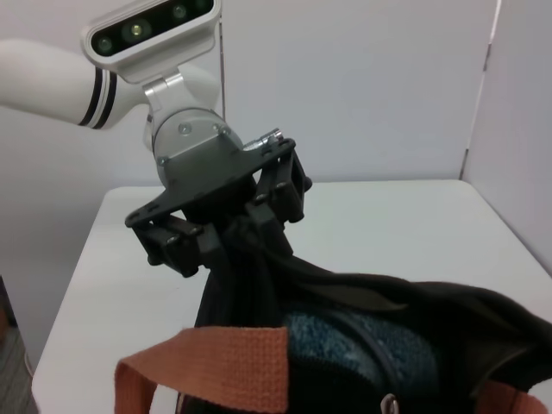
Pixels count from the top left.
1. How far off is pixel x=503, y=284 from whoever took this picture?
64.9 centimetres.
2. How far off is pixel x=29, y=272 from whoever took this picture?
90.2 centimetres.
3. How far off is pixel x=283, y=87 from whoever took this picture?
78.7 centimetres.
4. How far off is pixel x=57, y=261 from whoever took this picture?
89.7 centimetres.
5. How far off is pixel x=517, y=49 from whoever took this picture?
72.7 centimetres.
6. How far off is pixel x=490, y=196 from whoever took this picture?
82.1 centimetres.
